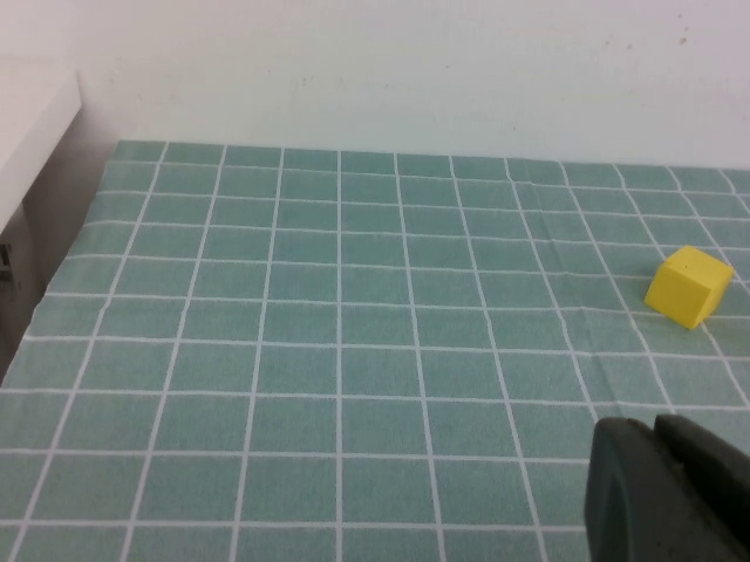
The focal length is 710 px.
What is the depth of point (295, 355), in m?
0.42
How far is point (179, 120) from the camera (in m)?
0.61
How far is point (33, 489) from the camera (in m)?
0.34
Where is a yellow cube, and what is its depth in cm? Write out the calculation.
Position in the image: (688, 286)
Endpoints: (671, 318), (705, 254)
Size in pixels = sqrt((705 - 671)^2 + (318 - 254)^2) = 72 px
True size ≈ 4.8 cm
Distance = focal length * true size / size in pixels = 710 * 4.8 / 72 = 47.3 cm
